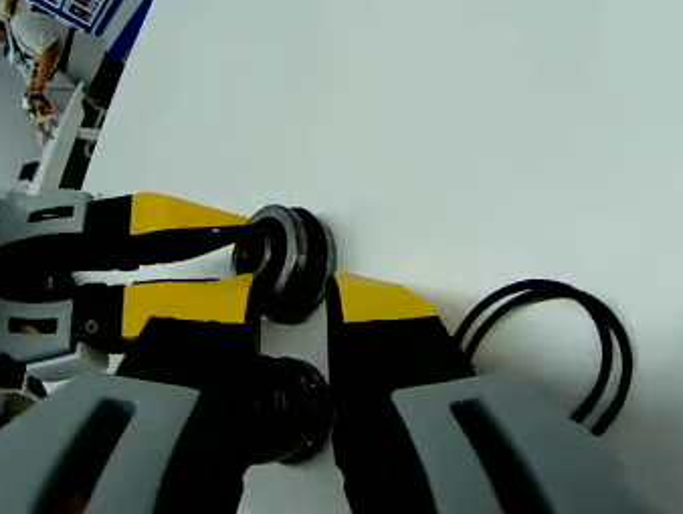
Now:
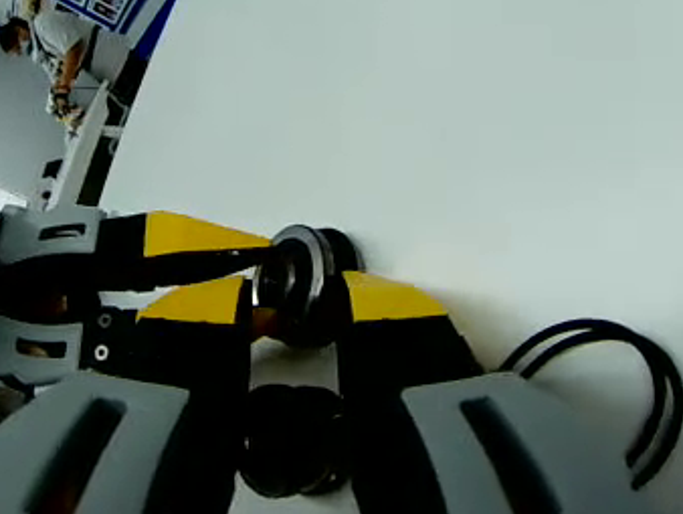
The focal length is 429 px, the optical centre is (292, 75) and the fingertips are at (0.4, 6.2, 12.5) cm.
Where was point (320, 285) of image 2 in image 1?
[294, 259]
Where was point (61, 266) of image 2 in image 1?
[50, 246]
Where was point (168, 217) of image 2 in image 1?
[153, 198]
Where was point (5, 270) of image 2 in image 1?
out of view
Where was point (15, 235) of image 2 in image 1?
[5, 218]
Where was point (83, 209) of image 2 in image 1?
[70, 193]
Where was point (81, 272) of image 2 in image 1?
[70, 252]
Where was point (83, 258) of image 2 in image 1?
[72, 237]
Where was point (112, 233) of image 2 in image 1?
[99, 214]
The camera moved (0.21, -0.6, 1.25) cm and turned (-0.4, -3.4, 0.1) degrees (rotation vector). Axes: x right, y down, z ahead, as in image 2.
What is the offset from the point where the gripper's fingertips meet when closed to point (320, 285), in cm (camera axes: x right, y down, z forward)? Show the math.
Match in image 1: (294, 259)
Lens distortion: too large to triangulate
Depth by eye ≈ 11.3 cm
Right of the camera ≈ 0.8 cm
Down from the camera ≈ 6.0 cm
From the fingertips = (right, down, depth) - fingertips = (0.8, 6.0, 11.3) - (0.4, 6.2, 12.5) = (0.4, -0.2, -1.2) cm
Is that point where the fingertips would close? yes
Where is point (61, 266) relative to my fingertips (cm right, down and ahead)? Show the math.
Match in image 1: (50, 246)
Lens distortion: too large to triangulate
Depth by eye ≈ 14.2 cm
Right of the camera ≈ -9.3 cm
Down from the camera ≈ 7.7 cm
From the fingertips = (right, down, depth) - fingertips = (-9.3, 7.7, 14.2) - (0.4, 6.2, 12.5) = (-9.7, 1.5, 1.7) cm
Is that point where the fingertips would close? no
